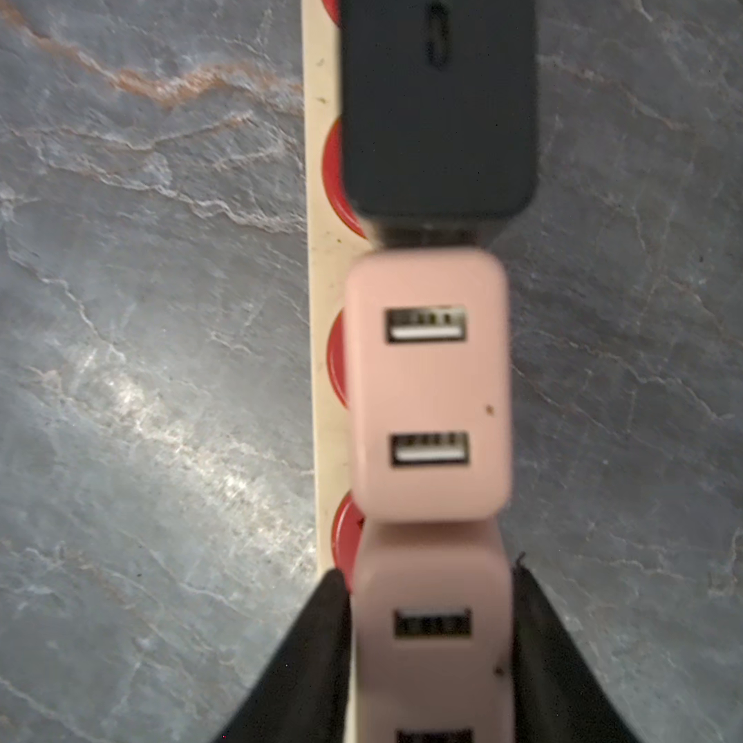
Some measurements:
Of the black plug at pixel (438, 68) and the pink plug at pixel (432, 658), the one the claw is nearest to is the pink plug.
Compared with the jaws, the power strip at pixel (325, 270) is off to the left.
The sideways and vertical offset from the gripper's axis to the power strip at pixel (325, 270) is 2.7 centimetres to the left and 4.6 centimetres up.
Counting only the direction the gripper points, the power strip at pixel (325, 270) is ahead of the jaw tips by 5.9 centimetres.
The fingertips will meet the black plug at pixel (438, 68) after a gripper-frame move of 0.2 centimetres to the right, 9.0 centimetres up and 1.5 centimetres forward.
